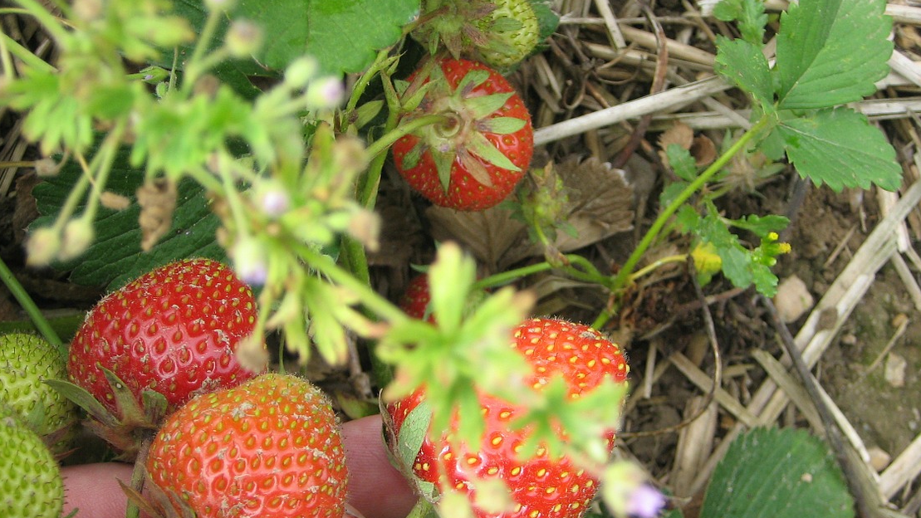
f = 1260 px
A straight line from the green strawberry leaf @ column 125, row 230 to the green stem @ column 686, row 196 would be 10.9 centimetres long.
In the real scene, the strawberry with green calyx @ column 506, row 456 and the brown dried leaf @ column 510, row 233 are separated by 8.8 centimetres, point to point.
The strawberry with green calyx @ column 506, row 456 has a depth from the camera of 19.8 centimetres.
